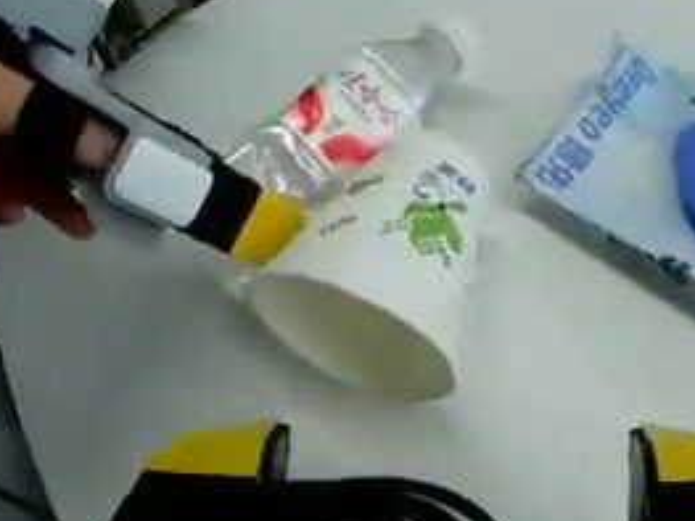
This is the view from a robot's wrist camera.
What's the depth of point <101, 162> in this frame? Measure in mm. Tell me briefly. Roughly 146 mm.
Depth check: is point <239, 6> in front of point <313, 117> from the camera's point of view? no
Would the bottle seen at <347, 112> be more than 190 mm from the camera in this shot? yes
What's the as-the-crow-flies distance from point <281, 38> to point <101, 162>? Measure in mm. Tell me briefly. Best guess: 322 mm.
